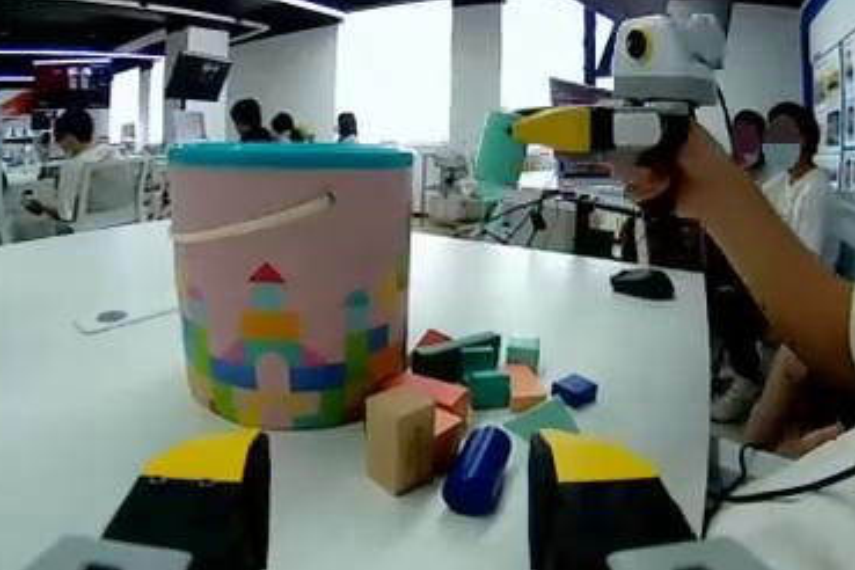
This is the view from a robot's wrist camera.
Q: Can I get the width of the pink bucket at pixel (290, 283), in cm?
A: ~17.4cm.
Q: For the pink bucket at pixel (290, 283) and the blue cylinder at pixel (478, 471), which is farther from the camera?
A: The pink bucket.
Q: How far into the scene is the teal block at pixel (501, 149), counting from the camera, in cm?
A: ~28.8cm.
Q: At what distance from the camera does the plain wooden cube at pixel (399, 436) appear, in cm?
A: ~25.8cm.
